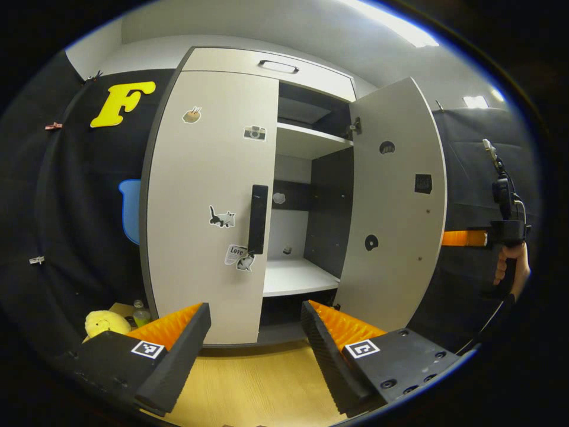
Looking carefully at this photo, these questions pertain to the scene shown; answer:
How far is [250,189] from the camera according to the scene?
0.378m

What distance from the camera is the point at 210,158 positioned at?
0.343m

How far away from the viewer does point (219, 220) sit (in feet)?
1.181

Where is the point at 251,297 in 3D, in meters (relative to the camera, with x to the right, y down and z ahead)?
(-0.073, 0.226, 0.404)

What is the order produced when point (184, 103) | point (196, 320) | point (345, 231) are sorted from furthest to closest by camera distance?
point (345, 231)
point (184, 103)
point (196, 320)

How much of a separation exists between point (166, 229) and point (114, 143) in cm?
62.2

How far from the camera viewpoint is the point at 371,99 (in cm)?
37.8

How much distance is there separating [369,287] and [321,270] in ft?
0.836

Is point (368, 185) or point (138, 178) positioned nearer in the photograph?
point (368, 185)

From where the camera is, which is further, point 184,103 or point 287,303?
point 287,303

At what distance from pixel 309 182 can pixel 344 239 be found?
0.327 meters

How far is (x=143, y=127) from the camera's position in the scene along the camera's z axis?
21.66 inches

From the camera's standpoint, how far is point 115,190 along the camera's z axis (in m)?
0.531

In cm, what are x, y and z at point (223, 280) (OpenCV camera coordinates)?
(-12.9, 16.8, 37.6)

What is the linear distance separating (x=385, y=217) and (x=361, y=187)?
0.116 meters

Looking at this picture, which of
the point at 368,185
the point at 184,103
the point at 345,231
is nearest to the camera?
the point at 184,103

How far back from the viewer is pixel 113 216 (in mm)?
537

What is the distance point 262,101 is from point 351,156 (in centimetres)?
30.5

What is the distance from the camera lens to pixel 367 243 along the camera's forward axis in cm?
43.1

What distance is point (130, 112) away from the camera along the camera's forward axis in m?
0.506

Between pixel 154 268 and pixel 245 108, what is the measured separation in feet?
1.478

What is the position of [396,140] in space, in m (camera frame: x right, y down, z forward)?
(0.255, -0.180, 0.339)
